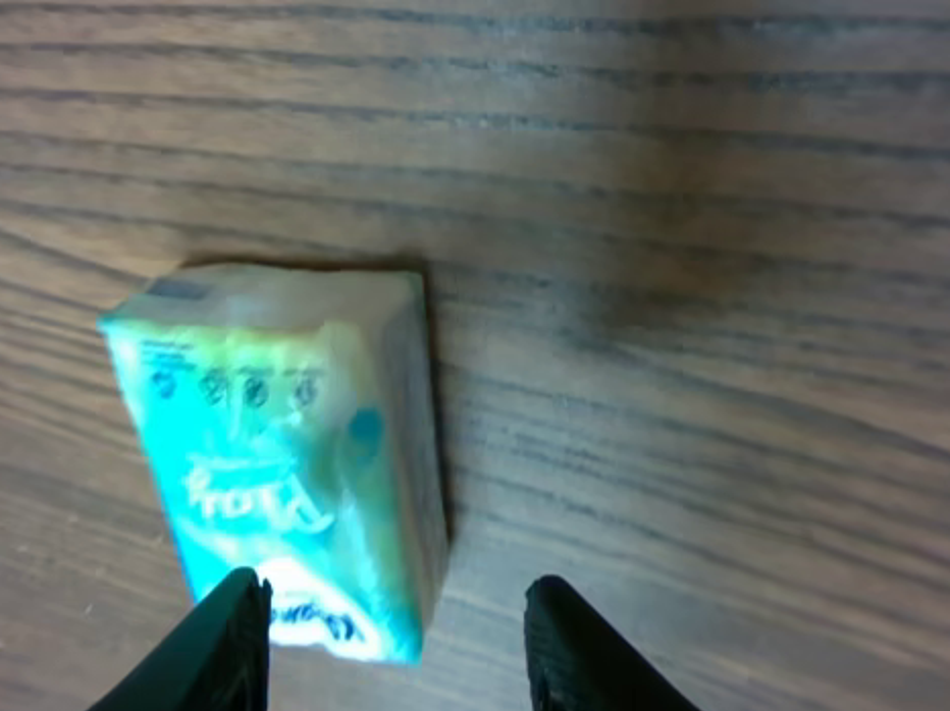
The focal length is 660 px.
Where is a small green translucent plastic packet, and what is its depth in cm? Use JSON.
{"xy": [270, 355], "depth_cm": 10.0}
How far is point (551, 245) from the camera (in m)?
0.108
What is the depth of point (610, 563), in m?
0.136
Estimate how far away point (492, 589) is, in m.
0.149
